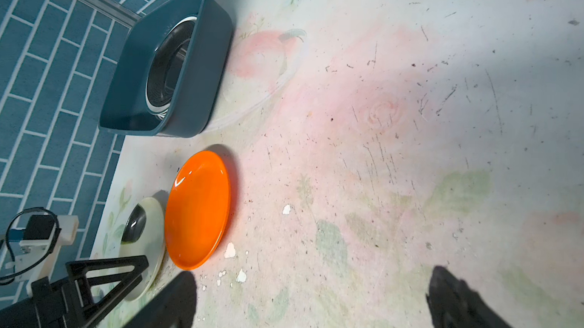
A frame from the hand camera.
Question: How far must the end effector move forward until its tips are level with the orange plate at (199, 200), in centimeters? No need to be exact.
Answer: The orange plate at (199, 200): 24cm.

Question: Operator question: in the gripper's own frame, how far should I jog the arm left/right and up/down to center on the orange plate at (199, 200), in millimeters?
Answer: Move the gripper 155mm left and 162mm down.

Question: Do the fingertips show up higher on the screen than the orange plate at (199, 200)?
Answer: No.

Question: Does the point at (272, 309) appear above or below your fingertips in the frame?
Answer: The point at (272, 309) appears below the fingertips in the frame.

